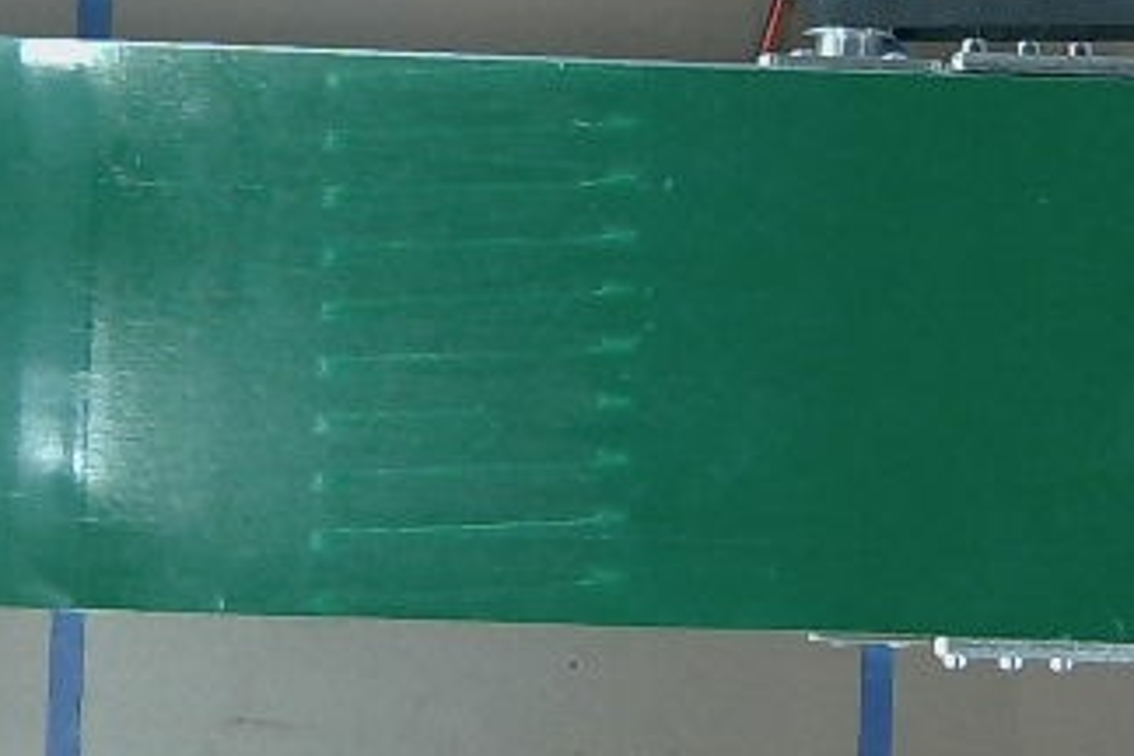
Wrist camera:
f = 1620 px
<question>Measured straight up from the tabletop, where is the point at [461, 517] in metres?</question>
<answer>Around 0.072 m.</answer>
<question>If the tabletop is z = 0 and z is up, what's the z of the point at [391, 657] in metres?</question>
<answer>Around 0.000 m.</answer>
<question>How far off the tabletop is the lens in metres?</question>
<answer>Around 0.500 m.</answer>
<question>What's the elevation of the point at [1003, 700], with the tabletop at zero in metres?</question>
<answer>Around 0.000 m.</answer>
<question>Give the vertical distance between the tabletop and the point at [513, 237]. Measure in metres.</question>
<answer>Around 0.071 m.</answer>
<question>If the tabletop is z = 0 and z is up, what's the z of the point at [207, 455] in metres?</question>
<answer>Around 0.071 m.</answer>
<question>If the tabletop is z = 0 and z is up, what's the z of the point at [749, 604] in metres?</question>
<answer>Around 0.072 m.</answer>
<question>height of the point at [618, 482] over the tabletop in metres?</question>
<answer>Around 0.071 m.</answer>
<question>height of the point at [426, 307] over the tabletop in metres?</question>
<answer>Around 0.071 m.</answer>
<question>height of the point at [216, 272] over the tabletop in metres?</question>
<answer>Around 0.070 m.</answer>
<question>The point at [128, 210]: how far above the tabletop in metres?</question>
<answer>Around 0.070 m.</answer>
